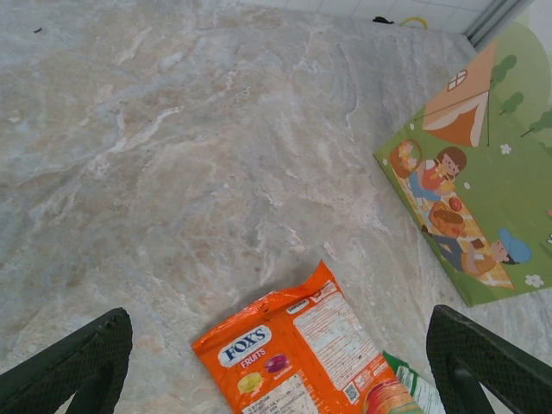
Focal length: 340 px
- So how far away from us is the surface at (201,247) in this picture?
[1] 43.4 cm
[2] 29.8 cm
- 2
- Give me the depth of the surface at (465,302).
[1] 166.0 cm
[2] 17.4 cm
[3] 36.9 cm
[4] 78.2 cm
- 3
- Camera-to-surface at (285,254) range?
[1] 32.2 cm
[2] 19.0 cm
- 1
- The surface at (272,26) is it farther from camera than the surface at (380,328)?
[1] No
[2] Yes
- 2
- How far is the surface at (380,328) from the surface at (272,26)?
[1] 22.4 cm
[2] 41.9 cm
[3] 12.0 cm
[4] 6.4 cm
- 2
